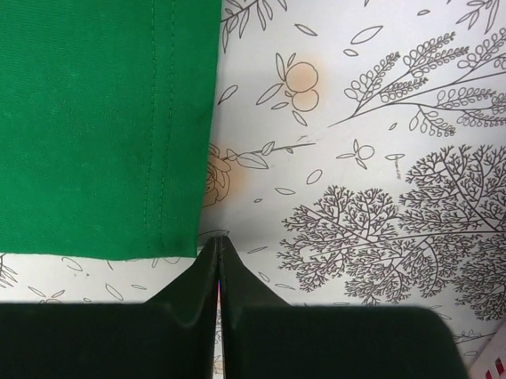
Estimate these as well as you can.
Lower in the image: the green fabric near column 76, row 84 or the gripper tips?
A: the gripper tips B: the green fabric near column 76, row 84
A
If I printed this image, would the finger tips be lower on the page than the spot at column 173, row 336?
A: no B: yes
A
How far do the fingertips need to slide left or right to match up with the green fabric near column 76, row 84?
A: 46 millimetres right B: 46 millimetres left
B
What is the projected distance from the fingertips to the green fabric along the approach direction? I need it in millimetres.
20 millimetres
